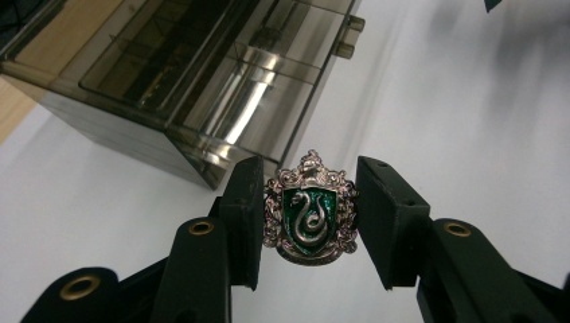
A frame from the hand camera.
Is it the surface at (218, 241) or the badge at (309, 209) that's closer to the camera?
The surface at (218, 241)
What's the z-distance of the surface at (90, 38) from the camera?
0.234 metres
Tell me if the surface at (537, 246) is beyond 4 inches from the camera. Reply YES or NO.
YES
